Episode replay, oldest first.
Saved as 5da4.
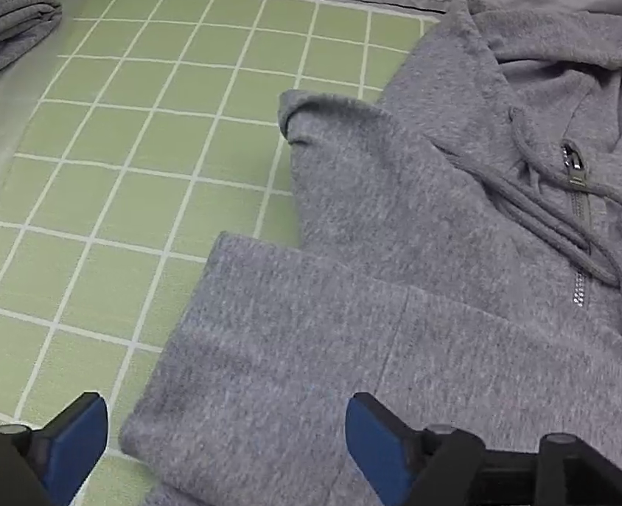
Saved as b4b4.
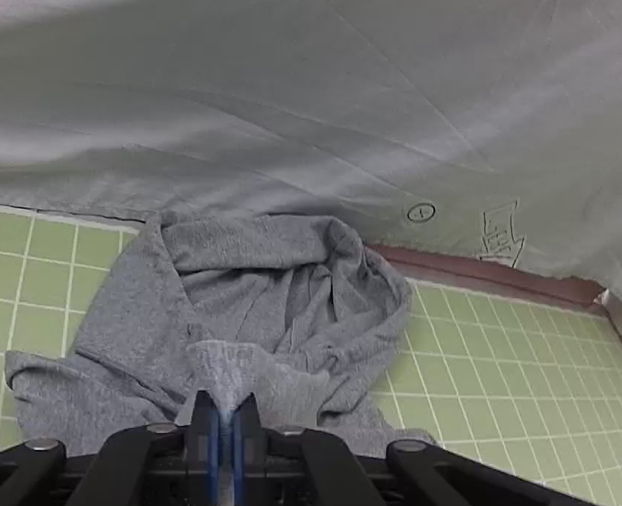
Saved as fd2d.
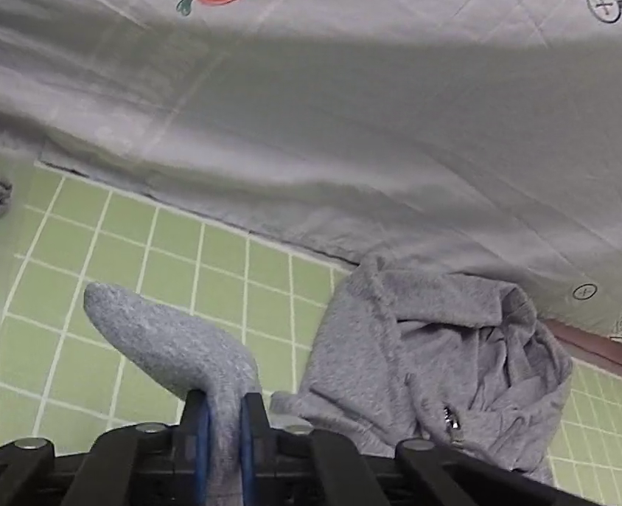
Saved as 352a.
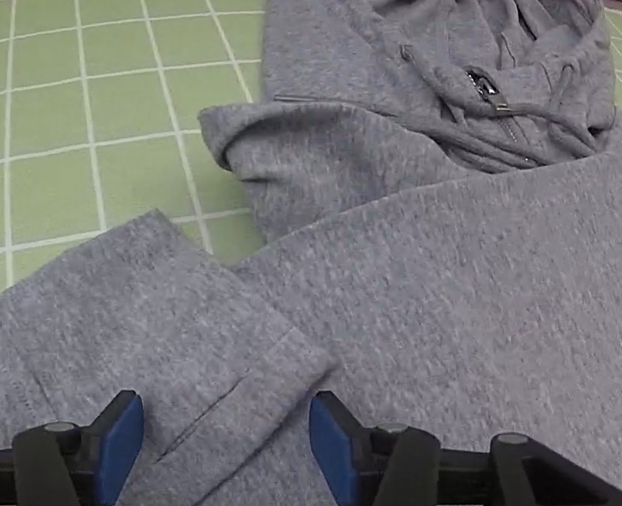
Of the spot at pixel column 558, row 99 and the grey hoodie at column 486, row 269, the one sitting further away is the spot at pixel column 558, row 99.
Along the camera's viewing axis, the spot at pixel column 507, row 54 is 314 mm out.
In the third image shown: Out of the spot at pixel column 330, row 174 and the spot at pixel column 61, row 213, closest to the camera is the spot at pixel column 61, row 213.
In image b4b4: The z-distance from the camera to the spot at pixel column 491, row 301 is 637 mm.
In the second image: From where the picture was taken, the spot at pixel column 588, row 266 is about 663 mm away.
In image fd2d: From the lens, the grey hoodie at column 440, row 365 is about 447 mm away.
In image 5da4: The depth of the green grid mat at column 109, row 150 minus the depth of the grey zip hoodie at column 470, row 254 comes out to 68 mm.
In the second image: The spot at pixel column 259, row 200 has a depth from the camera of 494 mm.
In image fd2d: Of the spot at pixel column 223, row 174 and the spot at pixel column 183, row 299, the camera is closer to the spot at pixel column 183, row 299.
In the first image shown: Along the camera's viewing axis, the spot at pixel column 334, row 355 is 191 mm out.
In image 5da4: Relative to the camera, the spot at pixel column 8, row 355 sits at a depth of 212 mm.
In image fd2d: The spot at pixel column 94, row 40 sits 355 mm from the camera.
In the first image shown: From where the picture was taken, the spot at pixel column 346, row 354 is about 191 mm away.
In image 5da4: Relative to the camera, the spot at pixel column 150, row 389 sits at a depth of 182 mm.
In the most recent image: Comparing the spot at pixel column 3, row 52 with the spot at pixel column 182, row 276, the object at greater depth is the spot at pixel column 3, row 52.
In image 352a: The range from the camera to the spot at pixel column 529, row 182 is 215 mm.
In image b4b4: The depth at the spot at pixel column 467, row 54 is 426 mm.
